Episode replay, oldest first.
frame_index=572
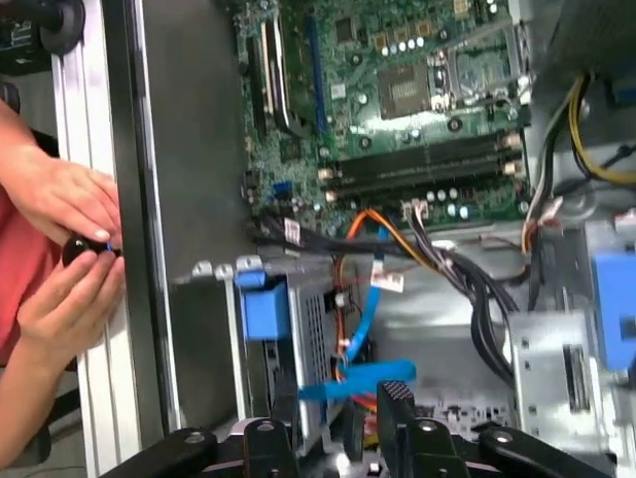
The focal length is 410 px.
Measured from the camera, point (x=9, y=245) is 66.0 centimeters away.
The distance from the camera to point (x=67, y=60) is 52.7 centimeters.
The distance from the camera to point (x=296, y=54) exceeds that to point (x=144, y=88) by 7.3 centimeters.
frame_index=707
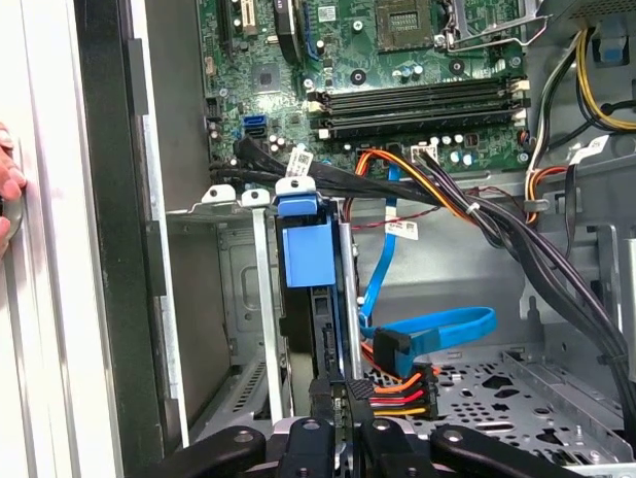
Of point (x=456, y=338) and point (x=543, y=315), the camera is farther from point (x=543, y=315).
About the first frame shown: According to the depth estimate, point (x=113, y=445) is 49.8 centimeters from the camera.
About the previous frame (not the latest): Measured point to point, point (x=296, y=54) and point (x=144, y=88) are 13.0 centimeters apart.
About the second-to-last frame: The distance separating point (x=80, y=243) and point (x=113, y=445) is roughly 25.8 centimeters.
